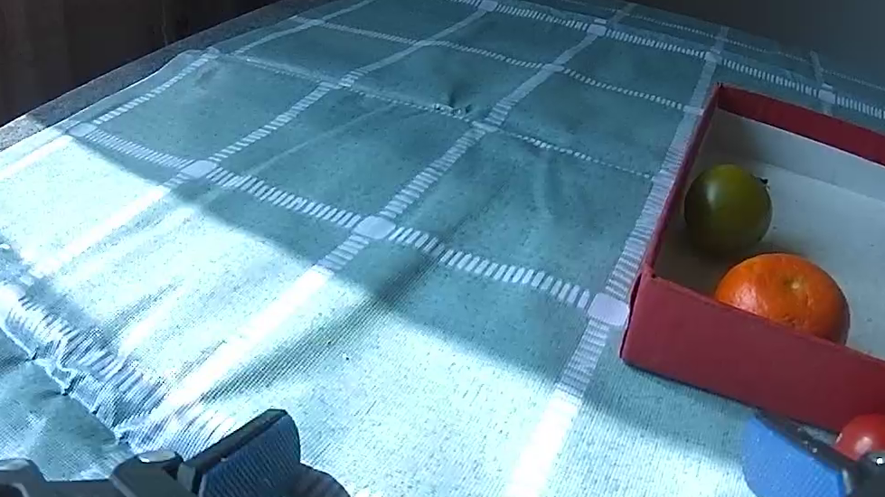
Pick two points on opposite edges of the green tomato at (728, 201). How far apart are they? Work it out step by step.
Real size ≈ 3.5 cm
Endpoints: (728, 164), (728, 256)
Apparent size = 256 - 164 = 92 px
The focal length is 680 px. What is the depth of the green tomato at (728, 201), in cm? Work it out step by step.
Depth = focal length * real size / apparent size = 680 * 3.5 / 92 = 25.9 cm
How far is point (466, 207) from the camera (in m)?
0.267
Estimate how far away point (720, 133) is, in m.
0.333
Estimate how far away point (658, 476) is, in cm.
17.0
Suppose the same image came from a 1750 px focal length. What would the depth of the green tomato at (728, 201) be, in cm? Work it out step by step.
Depth = focal length * real size / apparent size = 1750 * 3.5 / 92 = 66.6 cm
